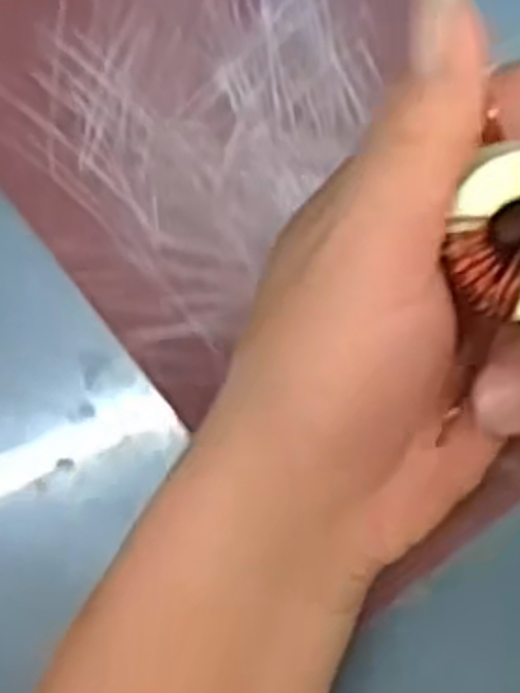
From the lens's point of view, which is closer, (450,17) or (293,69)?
(450,17)

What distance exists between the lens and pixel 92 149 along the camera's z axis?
37.7 cm

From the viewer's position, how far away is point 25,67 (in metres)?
0.377

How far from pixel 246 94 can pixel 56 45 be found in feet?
0.206

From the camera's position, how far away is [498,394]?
27.8 cm

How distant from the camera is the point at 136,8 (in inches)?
14.71

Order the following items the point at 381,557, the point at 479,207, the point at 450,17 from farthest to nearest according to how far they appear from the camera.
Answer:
1. the point at 381,557
2. the point at 479,207
3. the point at 450,17

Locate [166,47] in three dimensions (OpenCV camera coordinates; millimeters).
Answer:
(-29, -93, 372)

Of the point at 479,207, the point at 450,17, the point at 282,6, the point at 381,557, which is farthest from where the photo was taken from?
the point at 282,6

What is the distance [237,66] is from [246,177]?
1.36 inches

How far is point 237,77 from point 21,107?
0.069 m

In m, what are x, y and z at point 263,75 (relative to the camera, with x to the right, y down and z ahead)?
(0.001, -0.083, 0.365)

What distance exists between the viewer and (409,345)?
0.847 feet

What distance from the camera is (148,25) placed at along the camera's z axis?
0.373 metres

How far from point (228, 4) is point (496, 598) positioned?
199 mm

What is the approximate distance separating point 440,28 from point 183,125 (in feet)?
0.504

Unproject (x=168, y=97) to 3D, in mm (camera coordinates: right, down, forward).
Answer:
(-28, -77, 371)

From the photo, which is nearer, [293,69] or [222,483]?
[222,483]

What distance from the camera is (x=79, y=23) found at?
1.230 feet

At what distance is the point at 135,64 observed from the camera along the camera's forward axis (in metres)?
0.373

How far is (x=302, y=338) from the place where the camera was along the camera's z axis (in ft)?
0.830

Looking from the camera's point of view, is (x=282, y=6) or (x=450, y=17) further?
(x=282, y=6)

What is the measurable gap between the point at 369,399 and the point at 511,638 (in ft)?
0.461
